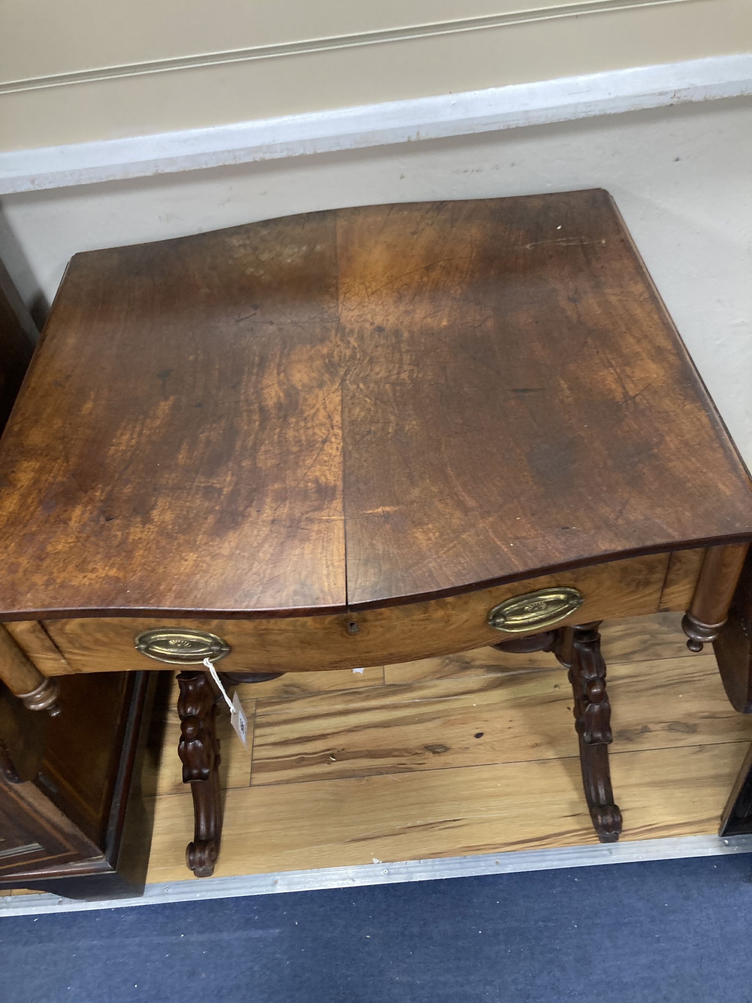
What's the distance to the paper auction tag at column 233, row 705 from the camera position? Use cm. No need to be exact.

Its depth is about 115 centimetres.

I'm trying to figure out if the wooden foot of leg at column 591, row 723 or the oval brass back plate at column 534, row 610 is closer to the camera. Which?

Going with the oval brass back plate.

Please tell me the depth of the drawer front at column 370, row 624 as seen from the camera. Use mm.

944 millimetres, roughly.

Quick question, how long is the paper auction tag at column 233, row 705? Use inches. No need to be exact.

I make the paper auction tag at column 233, row 705 about 4 inches.

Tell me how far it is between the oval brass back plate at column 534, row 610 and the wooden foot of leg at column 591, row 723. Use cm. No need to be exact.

About 46 centimetres, straight-line.

